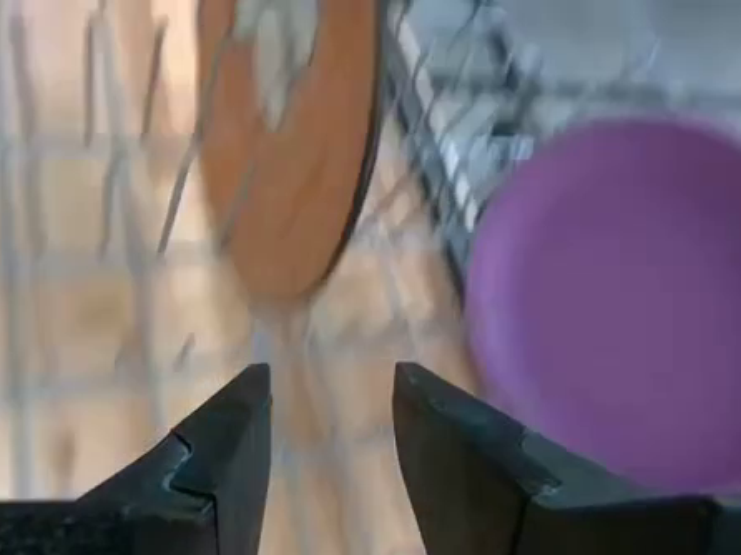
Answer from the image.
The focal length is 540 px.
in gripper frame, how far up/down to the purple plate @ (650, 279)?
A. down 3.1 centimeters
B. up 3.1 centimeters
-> A
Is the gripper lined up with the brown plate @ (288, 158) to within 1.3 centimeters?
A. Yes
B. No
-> B
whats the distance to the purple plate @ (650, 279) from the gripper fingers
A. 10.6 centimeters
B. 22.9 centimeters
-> B
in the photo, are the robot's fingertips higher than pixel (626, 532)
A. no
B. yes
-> B
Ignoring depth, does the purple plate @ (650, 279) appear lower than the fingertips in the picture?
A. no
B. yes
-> A
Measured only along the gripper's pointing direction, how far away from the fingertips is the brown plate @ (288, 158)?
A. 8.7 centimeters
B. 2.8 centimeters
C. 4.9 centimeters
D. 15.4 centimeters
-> D
